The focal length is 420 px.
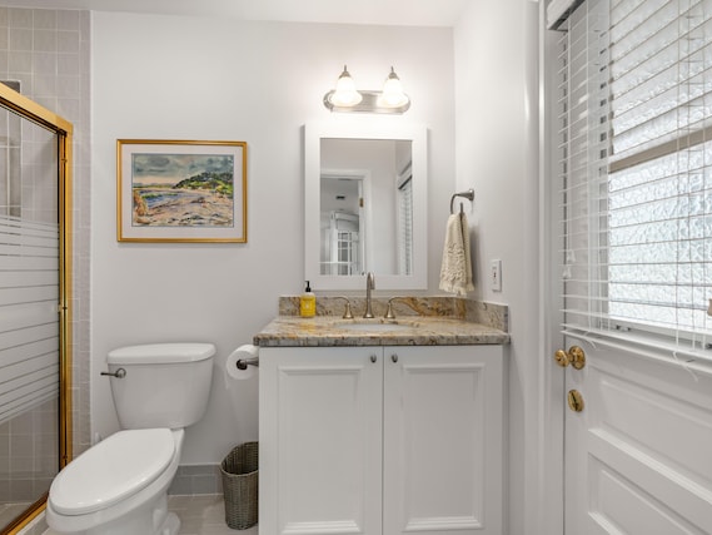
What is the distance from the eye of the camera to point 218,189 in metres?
2.05

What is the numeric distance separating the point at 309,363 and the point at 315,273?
0.69 m

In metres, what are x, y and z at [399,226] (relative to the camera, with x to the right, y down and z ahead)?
(0.22, -0.21, 2.12)

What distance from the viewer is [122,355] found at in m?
1.80

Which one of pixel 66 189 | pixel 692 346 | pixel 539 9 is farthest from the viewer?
pixel 66 189

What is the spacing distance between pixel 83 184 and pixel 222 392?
1.22 m

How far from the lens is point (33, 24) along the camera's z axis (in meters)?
1.97

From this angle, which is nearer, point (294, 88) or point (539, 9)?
point (539, 9)

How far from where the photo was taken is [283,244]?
6.85ft

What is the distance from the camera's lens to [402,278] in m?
2.12

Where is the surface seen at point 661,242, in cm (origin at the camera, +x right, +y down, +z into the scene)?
(68, -6, 94)

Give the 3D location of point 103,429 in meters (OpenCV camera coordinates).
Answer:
(-1.23, 0.78, 2.00)

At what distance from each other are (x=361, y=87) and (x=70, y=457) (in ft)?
7.58

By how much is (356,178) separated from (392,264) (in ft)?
1.55

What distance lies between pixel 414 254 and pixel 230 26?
1.47m

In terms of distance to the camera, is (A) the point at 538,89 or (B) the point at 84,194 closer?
(A) the point at 538,89

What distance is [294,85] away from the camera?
2102 mm

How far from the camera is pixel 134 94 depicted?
202 centimetres

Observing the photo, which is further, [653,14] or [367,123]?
[367,123]

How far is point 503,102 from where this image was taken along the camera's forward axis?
160cm

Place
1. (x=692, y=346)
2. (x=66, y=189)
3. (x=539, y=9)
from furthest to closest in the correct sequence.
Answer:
1. (x=66, y=189)
2. (x=539, y=9)
3. (x=692, y=346)

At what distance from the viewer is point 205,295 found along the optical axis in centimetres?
205

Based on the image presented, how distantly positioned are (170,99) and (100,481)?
1681 mm
